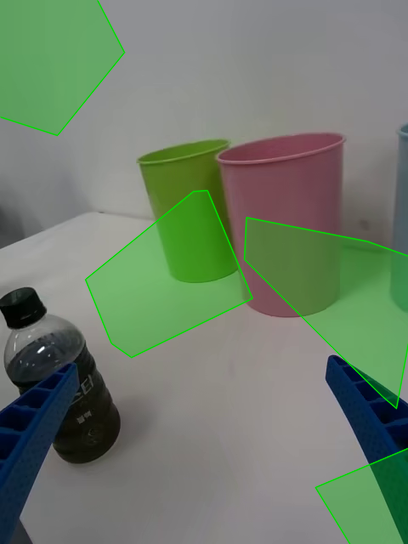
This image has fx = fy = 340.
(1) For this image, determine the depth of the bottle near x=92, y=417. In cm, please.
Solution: The depth at the bottle near x=92, y=417 is 31.5 centimeters.
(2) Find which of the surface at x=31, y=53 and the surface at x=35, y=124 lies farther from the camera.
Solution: Given the surface at x=31, y=53 and the surface at x=35, y=124, the farther one from the lens is the surface at x=35, y=124.
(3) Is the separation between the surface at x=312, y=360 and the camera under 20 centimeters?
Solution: No.
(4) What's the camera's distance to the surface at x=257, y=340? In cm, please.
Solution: Seen from the camera, the surface at x=257, y=340 lies at a depth of 44.2 centimeters.
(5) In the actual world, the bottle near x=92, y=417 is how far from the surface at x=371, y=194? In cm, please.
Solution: The straight-line distance between the bottle near x=92, y=417 and the surface at x=371, y=194 is 52.4 centimeters.
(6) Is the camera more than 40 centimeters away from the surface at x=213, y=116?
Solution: Yes.
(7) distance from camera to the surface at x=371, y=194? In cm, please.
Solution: Seen from the camera, the surface at x=371, y=194 lies at a depth of 54.8 centimeters.
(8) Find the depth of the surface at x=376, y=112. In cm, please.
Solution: Along the camera's viewing axis, the surface at x=376, y=112 is 48.8 centimeters out.
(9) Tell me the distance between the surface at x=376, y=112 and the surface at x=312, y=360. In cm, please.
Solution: Between the surface at x=376, y=112 and the surface at x=312, y=360, the distance is 37.8 centimeters.
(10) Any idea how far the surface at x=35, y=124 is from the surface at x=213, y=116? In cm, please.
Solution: The straight-line distance between the surface at x=35, y=124 and the surface at x=213, y=116 is 84.4 centimeters.
